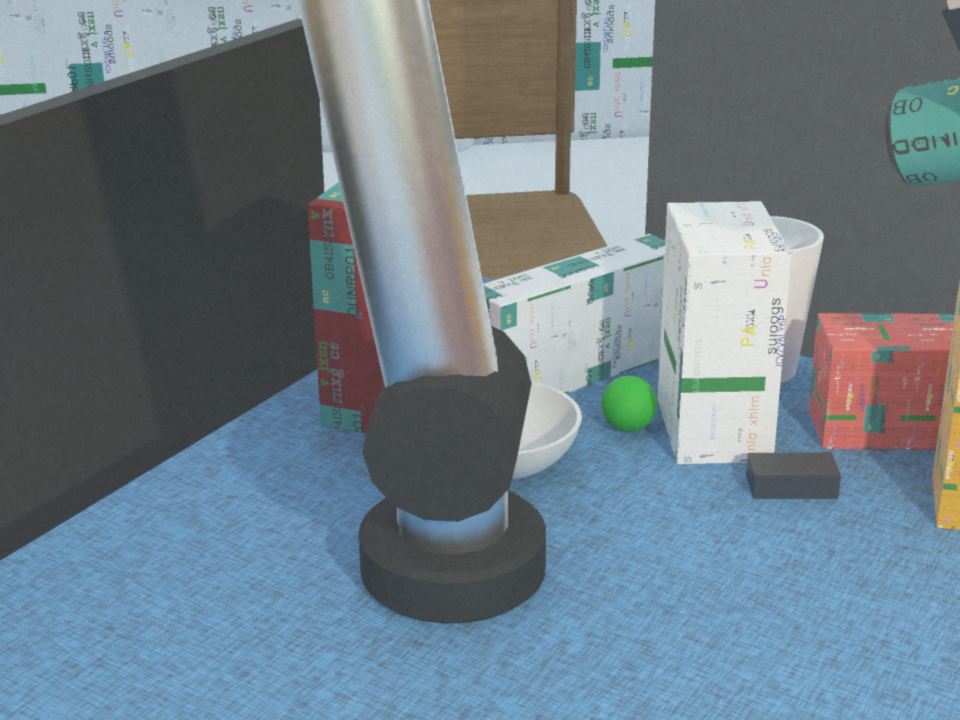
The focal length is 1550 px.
Of the two, the spot at pixel [695, 355] and the spot at pixel [397, 430], which one is farther back?

The spot at pixel [695, 355]

what's the real distance the ball at [629, 403] to the box at [585, 313]

~9 cm

Could you estimate how far the ball at [629, 403] is from the camera?

~109 cm

How far does the block at [793, 475] sit from the spot at pixel [953, 419]?

~11 cm

Depth estimate for the spot at pixel [953, 419], please.

~96 cm

